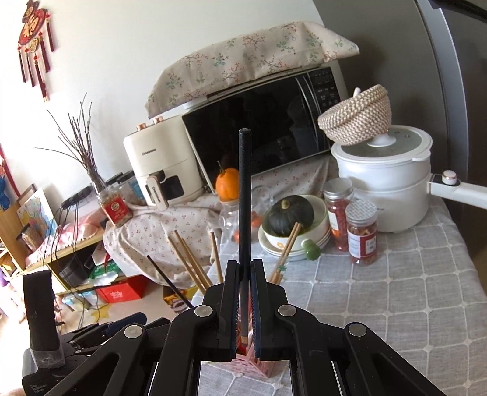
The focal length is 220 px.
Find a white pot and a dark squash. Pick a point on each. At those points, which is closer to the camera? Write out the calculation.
White pot: at (388, 169), depth ~ 33.9 cm
Dark squash: at (293, 209), depth ~ 46.0 cm
Comparison: 33.9 < 46.0
Answer: white pot
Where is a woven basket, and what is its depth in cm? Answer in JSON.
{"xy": [364, 116], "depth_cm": 35.4}
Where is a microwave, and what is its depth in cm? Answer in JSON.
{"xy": [281, 107], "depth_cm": 57.9}
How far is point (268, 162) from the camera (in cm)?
65.7
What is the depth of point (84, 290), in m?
0.821
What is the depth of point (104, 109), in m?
0.809
